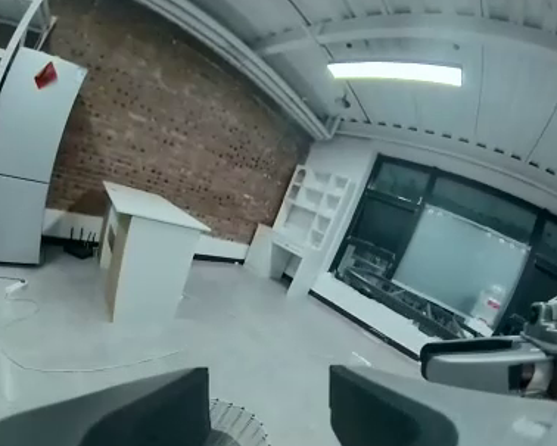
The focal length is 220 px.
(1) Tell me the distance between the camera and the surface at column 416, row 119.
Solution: 2.61 metres
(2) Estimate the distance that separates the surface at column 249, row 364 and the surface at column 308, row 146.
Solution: 3.55 metres
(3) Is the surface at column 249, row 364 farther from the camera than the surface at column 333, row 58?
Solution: no
